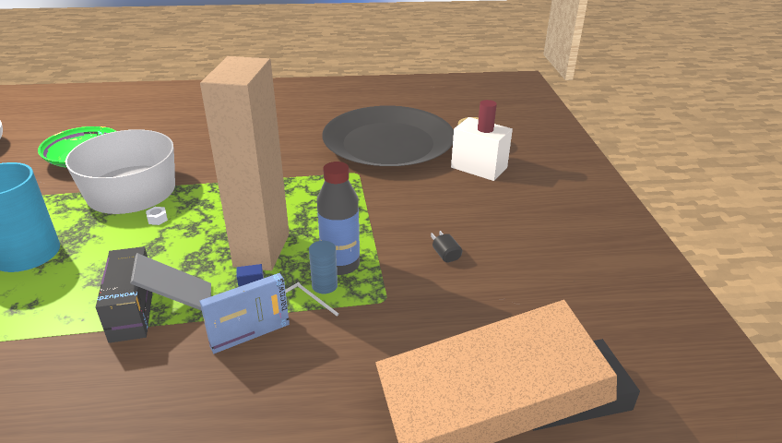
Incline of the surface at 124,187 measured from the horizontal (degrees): 82 degrees
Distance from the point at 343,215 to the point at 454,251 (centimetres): 16 centimeters
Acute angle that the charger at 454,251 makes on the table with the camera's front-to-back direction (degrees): 23 degrees
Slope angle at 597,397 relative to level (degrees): 90 degrees
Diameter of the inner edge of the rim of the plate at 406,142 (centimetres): 22 centimeters
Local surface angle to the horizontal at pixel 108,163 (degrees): 81 degrees
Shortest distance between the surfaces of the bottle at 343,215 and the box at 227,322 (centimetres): 9 centimeters
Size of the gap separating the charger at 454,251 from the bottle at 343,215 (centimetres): 10 centimeters
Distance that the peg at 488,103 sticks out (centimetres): 4 centimeters
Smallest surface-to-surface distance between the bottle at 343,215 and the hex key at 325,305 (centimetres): 4 centimeters
